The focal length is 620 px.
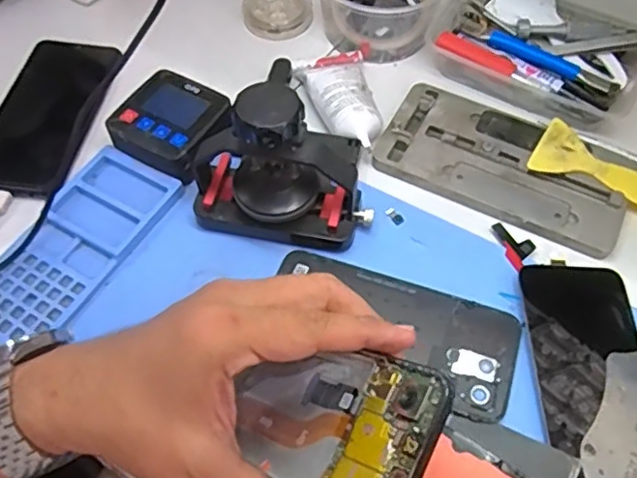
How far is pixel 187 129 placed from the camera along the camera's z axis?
0.44 metres

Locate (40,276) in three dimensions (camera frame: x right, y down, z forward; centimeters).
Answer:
(-17.9, 2.4, 41.0)

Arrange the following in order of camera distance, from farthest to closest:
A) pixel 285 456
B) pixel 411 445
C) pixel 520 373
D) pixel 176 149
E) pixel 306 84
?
pixel 306 84 → pixel 176 149 → pixel 520 373 → pixel 285 456 → pixel 411 445

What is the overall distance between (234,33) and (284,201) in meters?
0.28

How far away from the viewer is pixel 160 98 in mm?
453

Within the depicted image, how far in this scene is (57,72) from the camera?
0.55 metres

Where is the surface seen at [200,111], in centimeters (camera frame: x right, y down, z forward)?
(-8.6, -9.3, 45.2)

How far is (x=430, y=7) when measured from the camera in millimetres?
509

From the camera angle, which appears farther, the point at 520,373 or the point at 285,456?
the point at 520,373

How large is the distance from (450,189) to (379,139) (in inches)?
2.68

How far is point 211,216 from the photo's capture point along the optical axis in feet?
1.37

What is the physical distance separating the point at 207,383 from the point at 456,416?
0.16m

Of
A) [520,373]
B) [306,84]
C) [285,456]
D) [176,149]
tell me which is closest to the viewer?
[285,456]

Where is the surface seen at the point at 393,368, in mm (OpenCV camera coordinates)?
(34, 59, 287)

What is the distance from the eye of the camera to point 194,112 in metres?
0.45

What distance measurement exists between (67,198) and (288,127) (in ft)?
0.62

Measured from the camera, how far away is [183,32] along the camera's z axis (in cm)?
58.1

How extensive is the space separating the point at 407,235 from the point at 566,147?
0.14 metres

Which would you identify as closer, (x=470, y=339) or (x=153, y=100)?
(x=470, y=339)

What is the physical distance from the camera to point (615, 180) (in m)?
0.44

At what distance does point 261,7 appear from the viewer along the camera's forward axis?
552 millimetres

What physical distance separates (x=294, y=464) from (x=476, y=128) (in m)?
0.29
